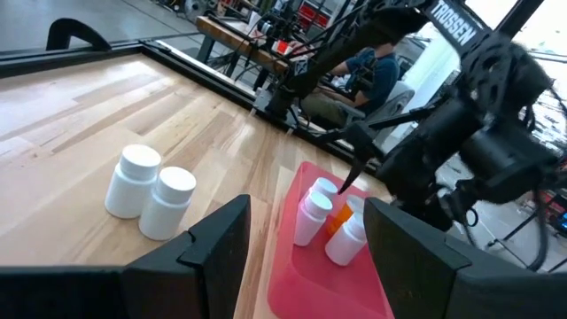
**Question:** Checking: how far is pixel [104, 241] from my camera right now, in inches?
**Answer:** That's 10.6 in.

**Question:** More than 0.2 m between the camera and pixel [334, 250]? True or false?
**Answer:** true

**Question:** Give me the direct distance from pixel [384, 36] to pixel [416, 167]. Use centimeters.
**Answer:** The distance is about 28.8 cm.

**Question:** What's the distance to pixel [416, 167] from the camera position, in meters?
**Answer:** Pixel [416, 167] sits about 0.342 m away.

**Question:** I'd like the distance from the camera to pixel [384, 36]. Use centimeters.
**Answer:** Close to 51.2 cm.

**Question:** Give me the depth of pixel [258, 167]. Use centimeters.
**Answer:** 53.0 cm or so.

